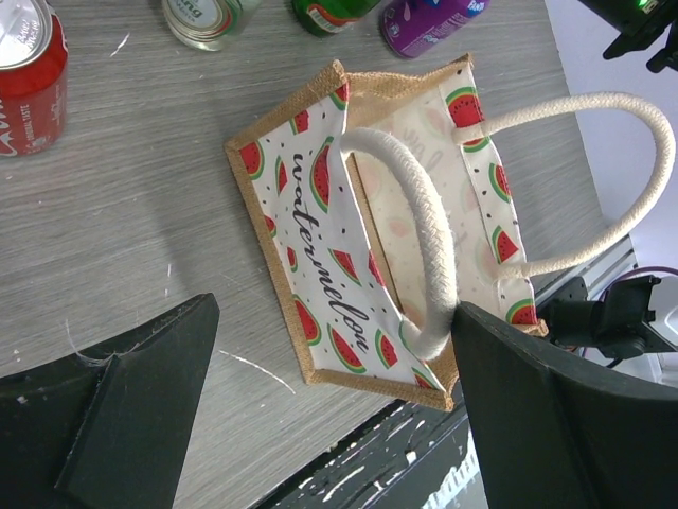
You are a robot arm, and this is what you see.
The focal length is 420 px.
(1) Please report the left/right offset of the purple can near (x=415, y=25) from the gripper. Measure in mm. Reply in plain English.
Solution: With respect to the gripper tips, the lateral displacement of the purple can near (x=415, y=25) is 81 millimeters to the right.
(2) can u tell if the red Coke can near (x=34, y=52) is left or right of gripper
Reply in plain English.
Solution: In this image, the red Coke can near (x=34, y=52) sits on the gripper's left.
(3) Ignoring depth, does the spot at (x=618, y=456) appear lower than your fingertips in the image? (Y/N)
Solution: Y.
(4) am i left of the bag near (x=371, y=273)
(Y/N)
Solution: Y.
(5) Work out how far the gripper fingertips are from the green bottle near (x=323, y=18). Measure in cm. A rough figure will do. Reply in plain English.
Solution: Measured from the fingertips, the green bottle near (x=323, y=18) is 33 centimeters away.
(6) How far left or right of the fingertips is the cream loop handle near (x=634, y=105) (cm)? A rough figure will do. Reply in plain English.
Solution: Centering the tool tip on the cream loop handle near (x=634, y=105) calls for a sideways translation of 19 centimeters to the right.
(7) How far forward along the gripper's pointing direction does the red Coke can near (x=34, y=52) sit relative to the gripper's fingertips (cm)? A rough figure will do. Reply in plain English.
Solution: Looking down the gripper's axis, the fingertips are behind the red Coke can near (x=34, y=52) by 11 centimeters.
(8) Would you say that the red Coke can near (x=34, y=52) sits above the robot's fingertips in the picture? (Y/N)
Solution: Y.
